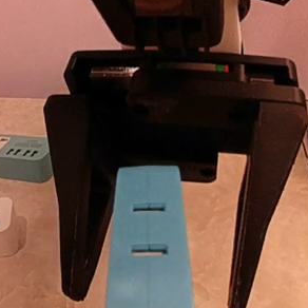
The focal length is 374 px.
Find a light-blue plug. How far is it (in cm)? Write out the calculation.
Position in the image: (144, 279)
Edges: (107, 298), (193, 298)
Span in pixels = 193 - 107 = 86 px
Actual span ≈ 1.6 cm
Distance = focal length * actual span / span in pixels = 374 * 1.6 / 86 = 7.0 cm
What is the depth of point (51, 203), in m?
0.377
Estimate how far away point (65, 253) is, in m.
0.129
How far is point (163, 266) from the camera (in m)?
0.070
